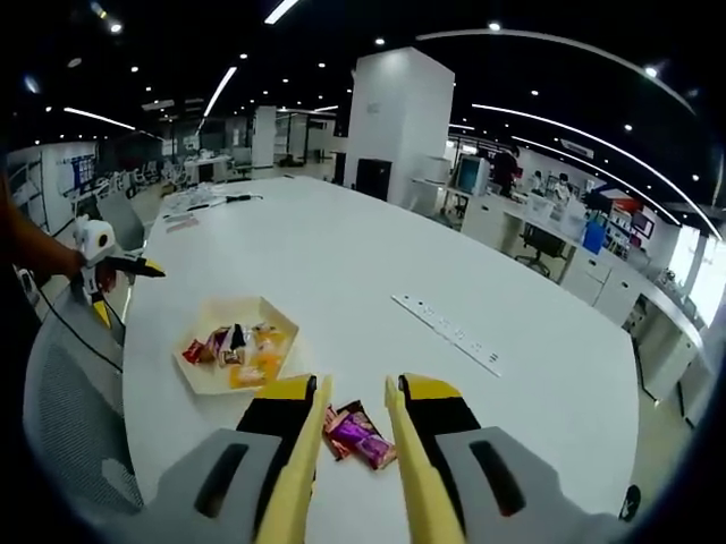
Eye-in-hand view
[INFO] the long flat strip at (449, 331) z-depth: 0.45 m
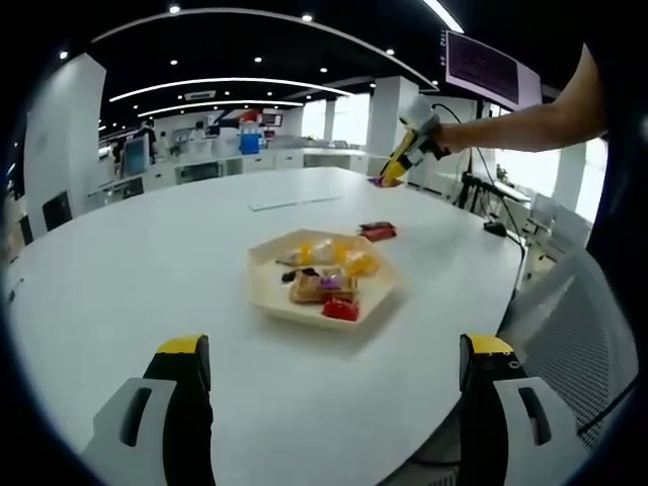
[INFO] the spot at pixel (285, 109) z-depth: 5.60 m
